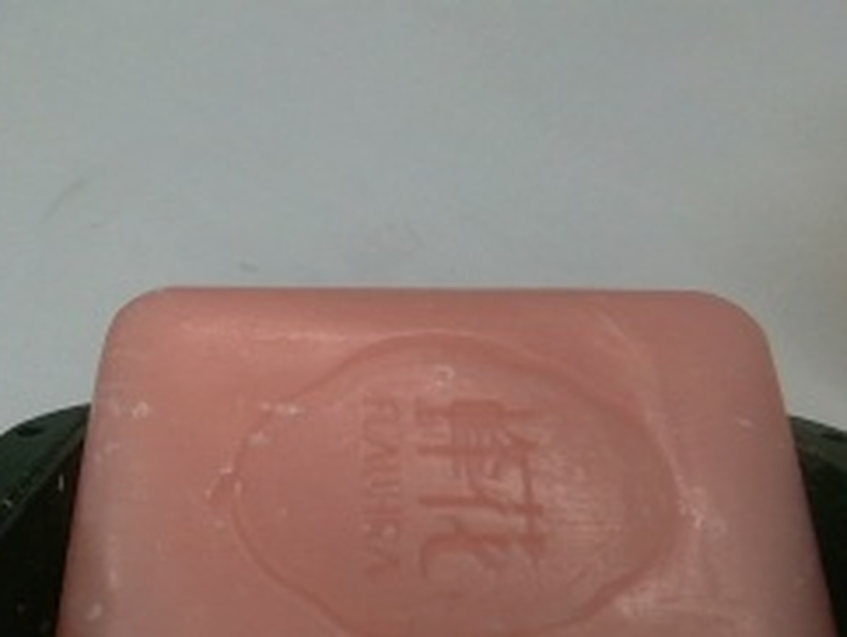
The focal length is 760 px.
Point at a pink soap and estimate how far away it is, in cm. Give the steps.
Location: (442, 558)
Edge pixels: (75, 533), (810, 533)
Span in the image = 810 - 75 = 735 px
Real span: about 7.2 cm
Depth = focal length * real span / span in the image = 760 * 7.2 / 735 = 7.4 cm
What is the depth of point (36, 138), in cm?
25.5
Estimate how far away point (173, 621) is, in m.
0.07
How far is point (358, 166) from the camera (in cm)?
22.5
